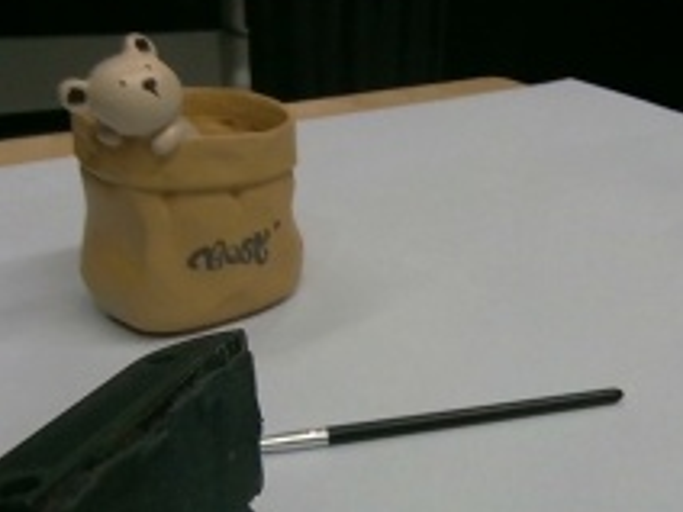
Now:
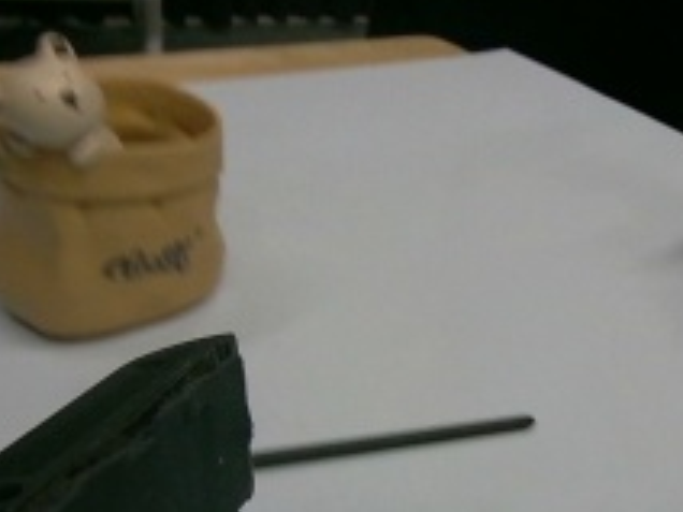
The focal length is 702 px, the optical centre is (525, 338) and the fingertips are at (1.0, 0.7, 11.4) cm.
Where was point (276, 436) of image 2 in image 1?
[357, 414]
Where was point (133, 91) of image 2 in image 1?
[214, 102]
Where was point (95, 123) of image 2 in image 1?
[175, 116]
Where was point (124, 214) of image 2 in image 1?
[205, 203]
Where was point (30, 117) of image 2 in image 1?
[116, 107]
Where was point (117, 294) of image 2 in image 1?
[202, 286]
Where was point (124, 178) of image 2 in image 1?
[203, 166]
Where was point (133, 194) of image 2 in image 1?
[213, 184]
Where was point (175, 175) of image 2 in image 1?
[252, 165]
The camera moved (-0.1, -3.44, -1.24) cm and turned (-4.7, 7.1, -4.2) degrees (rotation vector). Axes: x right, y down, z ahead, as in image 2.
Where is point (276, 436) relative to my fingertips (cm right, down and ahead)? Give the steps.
In image 1: (357, 414)
Lens distortion: small
Corrected for the turn = (357, 414) rotated by (4.7, -7.1, 4.2) degrees = (260, 342)
Parallax in y = 342 - 436 = -94 px
Pixels from centre = 342 - 338 = 4 px
Depth = (focal length * move down - pixels from centre * move ahead) / parallax = (702 * (-3.44) - 4 * (-1.24)) / (-94) = (-2414.88 - (-4.96)) / (-94) = -2409.92 / (-94) = 25.6 cm
Right of the camera = (x - centre x) * depth / focal length = (276 - 525) * 25.6 / 702 = -9.1 cm
Down from the camera = (y - centre y) * depth / focal length = (436 - 338) * 25.6 / 702 = 3.6 cm
From the fingertips = (right, down, depth) - fingertips = (-9.1, 3.6, 25.6) - (1.0, 0.7, 11.4) = (-10.1, 2.9, 14.2) cm
Would the fingertips close on that exact spot? no
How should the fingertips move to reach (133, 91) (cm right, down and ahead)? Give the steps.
In image 1: (214, 102)
Lens distortion: small
Corrected for the turn = (214, 102) rotated by (4.7, -7.1, 4.2) degrees = (113, -11)
Parallax in y = -11 - 91 = -102 px
Pixels from centre = -11 - 338 = -349 px
Depth = (focal length * move down - pixels from centre * move ahead) / parallax = (702 * (-3.44) - (-349) * (-1.24)) / (-102) = (-2414.88 - 432.76) / (-102) = -2847.64 / (-102) = 27.9 cm
Right of the camera ~ -15.8 cm
Down from the camera ~ -9.9 cm
From the fingertips = (right, down, depth) - fingertips = (-15.8, -9.9, 27.9) - (1.0, 0.7, 11.4) = (-16.8, -10.6, 16.5) cm
Would the fingertips close on that exact spot? no
